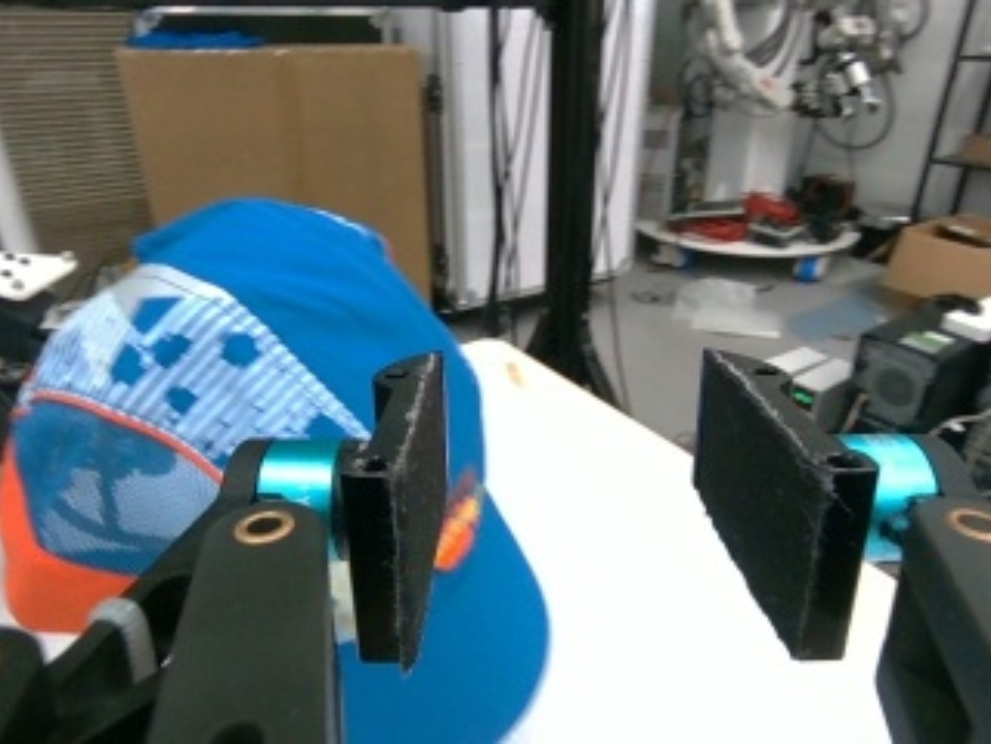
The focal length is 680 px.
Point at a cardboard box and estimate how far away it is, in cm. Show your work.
Pixel: (283, 122)
Endpoints: (144, 172), (425, 172)
Apparent size = 425 - 144 = 281 px
Physical size: about 71.6 cm
Distance from the camera = focal length * physical size / apparent size = 680 * 71.6 / 281 = 173.3 cm
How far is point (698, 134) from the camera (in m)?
2.956
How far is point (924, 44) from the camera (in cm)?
275.9
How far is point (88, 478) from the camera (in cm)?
19.5
